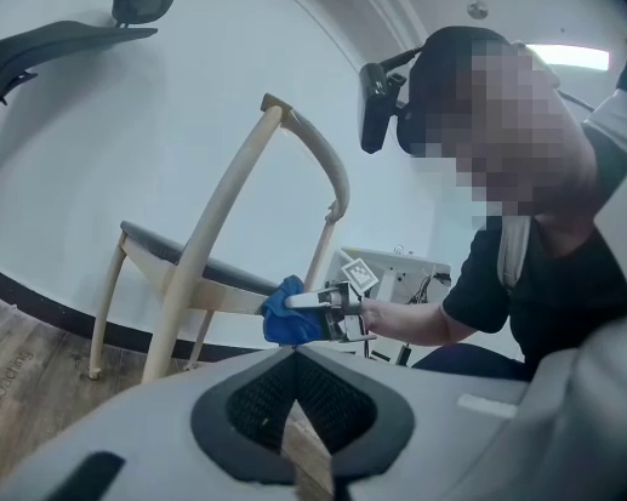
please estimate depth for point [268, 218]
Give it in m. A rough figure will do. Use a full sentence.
The z-distance from the camera to point [268, 218] is 0.77 m.
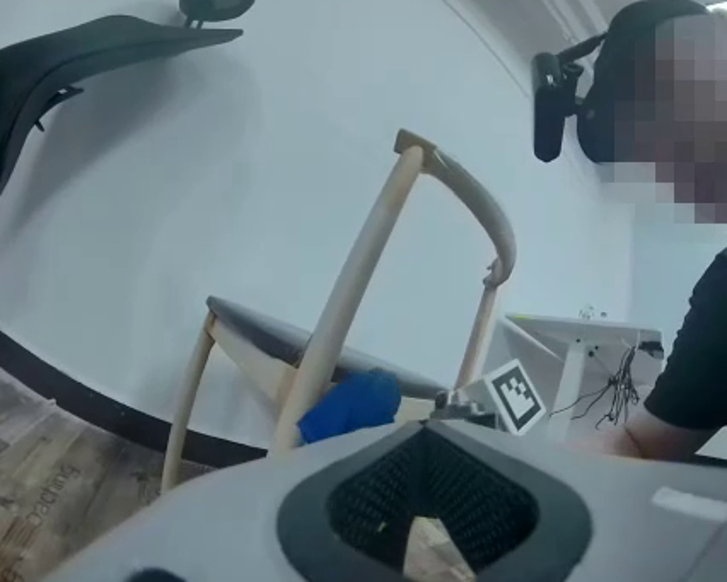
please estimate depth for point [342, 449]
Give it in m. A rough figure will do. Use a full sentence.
The z-distance from the camera to point [342, 449] is 0.09 m.
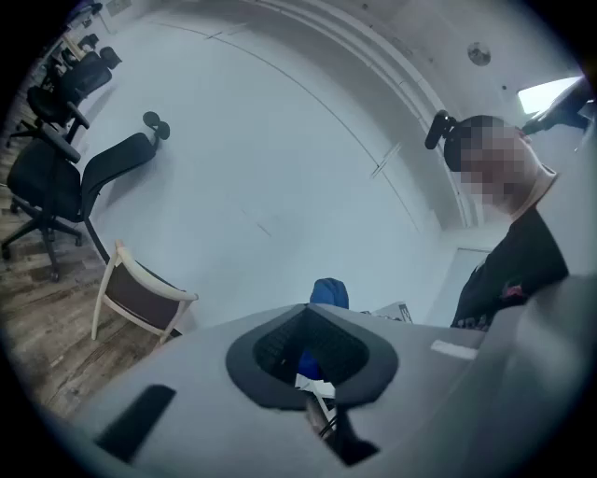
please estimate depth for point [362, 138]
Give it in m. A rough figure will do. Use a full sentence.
The z-distance from the camera to point [362, 138] is 1.13 m.
